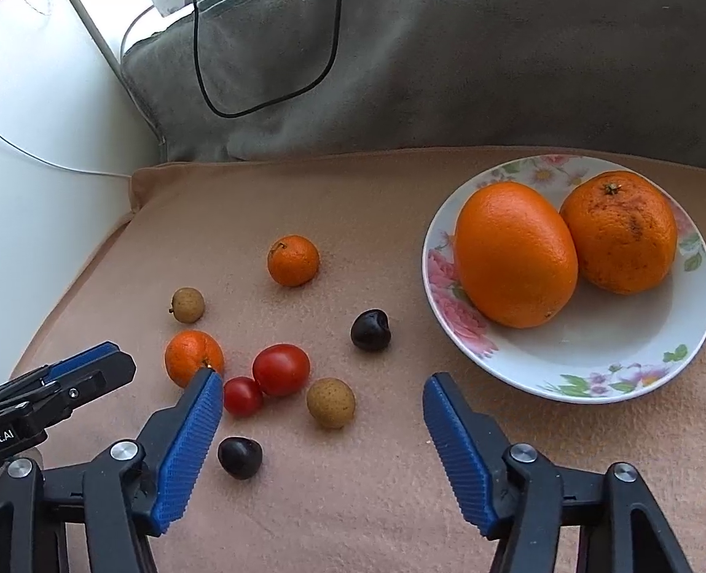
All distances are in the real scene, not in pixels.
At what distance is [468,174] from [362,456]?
21.9 centimetres

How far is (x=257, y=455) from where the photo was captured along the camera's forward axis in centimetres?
18.2

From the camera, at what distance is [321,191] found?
0.338 meters

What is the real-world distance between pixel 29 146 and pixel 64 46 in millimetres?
143

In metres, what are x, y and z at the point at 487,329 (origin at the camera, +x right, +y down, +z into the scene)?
(0.069, 0.022, 0.184)

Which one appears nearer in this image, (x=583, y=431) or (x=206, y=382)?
(x=206, y=382)

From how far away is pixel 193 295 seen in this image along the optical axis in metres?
0.281

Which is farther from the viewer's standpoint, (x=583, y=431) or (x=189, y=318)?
(x=189, y=318)

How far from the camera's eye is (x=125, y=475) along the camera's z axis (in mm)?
61

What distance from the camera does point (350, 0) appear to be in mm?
223

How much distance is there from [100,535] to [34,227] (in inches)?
18.33

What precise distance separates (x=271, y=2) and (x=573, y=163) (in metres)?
0.262

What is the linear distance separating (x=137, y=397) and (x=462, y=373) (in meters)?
0.233

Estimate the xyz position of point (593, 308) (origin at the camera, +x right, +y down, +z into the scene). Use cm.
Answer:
(13.6, 1.3, 18.3)

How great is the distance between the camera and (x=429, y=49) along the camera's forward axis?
0.727 feet

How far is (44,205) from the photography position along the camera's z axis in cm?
34.2

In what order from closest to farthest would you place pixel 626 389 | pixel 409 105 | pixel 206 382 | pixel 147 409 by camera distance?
pixel 206 382 < pixel 626 389 < pixel 147 409 < pixel 409 105

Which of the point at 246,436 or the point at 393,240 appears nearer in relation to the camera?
the point at 246,436

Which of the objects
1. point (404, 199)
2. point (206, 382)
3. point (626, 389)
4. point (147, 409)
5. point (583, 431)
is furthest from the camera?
point (404, 199)

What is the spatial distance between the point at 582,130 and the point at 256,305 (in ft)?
0.936

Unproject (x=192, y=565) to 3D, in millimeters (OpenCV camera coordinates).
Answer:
(-84, 156, 153)

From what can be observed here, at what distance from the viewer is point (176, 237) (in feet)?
1.242

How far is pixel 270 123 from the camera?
13.90 inches
